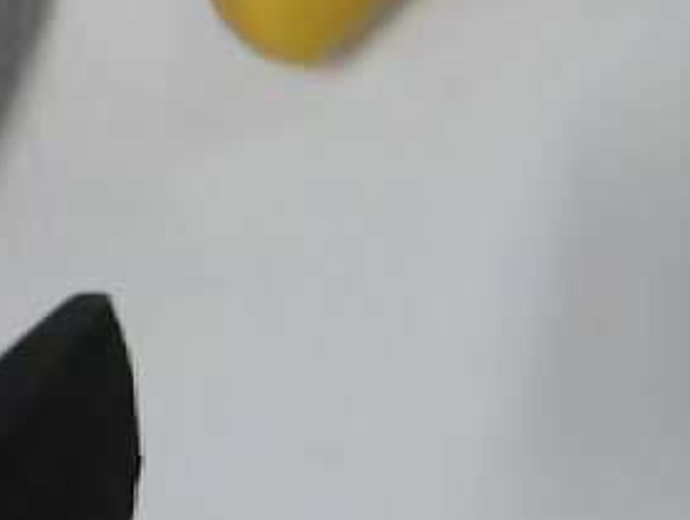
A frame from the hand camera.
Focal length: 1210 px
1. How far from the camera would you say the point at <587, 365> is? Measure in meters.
about 0.36 meters
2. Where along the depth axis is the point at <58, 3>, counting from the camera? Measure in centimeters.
about 35 centimeters
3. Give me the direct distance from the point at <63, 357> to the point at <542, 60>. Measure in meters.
about 0.26 meters
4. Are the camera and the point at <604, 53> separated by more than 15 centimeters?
yep
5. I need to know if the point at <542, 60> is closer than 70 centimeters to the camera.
yep
